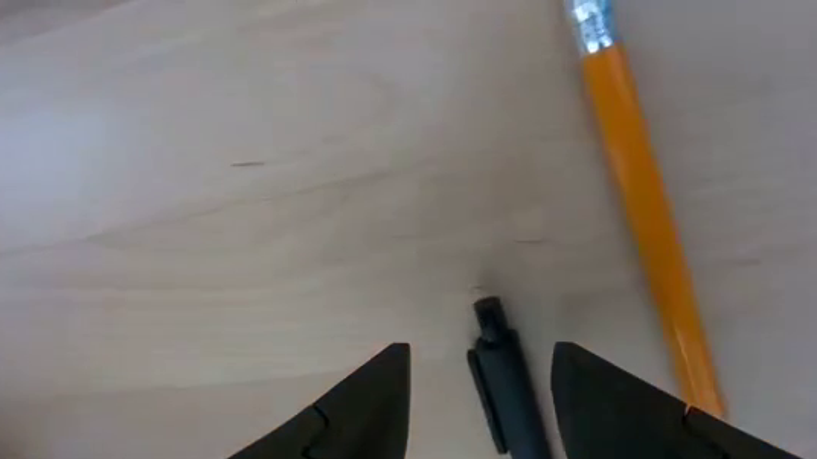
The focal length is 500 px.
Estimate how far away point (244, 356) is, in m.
0.132
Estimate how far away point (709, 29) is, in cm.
8.5
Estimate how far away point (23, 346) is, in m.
0.147
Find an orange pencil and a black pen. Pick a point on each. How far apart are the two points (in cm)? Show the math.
Orange pencil: at (647, 206), depth ≈ 9.5 cm
Black pen: at (511, 412), depth ≈ 11.7 cm
Offset across the image ≈ 5.1 cm
Depth offset = 11.7 − 9.5 = 2.2 cm
Distance = √(offset across the image² + depth offset²) = √(5.1² + 2.2²) = 5.6 cm
